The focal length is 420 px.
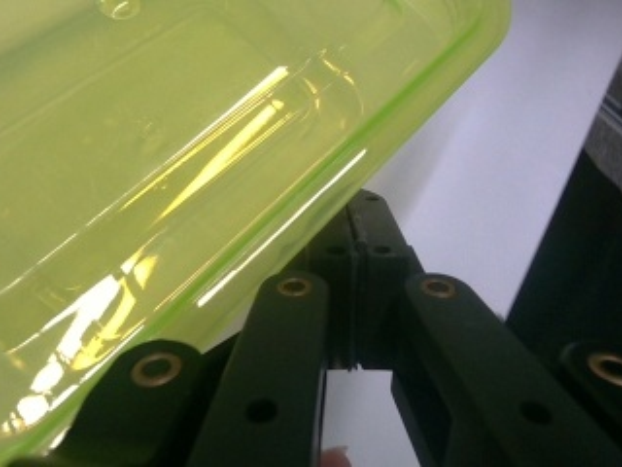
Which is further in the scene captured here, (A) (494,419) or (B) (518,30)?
(B) (518,30)

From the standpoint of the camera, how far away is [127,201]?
132 mm

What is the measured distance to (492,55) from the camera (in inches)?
6.70

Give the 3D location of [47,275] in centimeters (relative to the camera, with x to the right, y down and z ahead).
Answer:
(-7.5, 1.2, 11.9)

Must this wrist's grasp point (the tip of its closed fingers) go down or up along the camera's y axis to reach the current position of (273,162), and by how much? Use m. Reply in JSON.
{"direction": "up", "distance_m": 0.021}

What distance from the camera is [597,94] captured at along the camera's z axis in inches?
7.10

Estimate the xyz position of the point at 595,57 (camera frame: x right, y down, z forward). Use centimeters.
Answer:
(12.7, -7.9, 18.6)

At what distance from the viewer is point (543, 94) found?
17.1cm

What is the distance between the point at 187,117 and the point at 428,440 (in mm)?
123

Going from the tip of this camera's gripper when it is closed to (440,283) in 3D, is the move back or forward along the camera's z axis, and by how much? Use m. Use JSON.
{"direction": "back", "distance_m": 0.028}

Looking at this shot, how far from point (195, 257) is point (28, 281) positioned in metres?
0.046

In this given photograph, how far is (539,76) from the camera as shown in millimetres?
174

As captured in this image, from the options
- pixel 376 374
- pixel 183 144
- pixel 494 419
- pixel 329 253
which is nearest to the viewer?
pixel 494 419

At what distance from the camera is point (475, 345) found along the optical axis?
0.205 feet

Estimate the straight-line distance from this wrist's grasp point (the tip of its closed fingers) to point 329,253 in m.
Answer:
0.022

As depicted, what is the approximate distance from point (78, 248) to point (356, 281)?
8.7cm

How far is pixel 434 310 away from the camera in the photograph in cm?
7.1

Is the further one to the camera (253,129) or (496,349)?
(253,129)

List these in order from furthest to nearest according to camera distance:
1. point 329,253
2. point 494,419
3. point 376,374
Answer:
1. point 376,374
2. point 329,253
3. point 494,419

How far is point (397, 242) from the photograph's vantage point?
3.52 inches

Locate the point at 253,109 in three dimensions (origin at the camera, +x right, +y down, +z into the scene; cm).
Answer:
(-2.1, -4.5, 15.5)

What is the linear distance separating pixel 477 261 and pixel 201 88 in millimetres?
113

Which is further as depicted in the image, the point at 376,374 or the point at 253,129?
the point at 253,129

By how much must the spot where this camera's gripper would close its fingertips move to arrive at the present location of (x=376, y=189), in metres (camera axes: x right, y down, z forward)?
(0.016, -0.010, 0.029)

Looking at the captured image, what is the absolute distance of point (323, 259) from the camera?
3.37 inches

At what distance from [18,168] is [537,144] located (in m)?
0.180

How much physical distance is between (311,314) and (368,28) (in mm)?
142
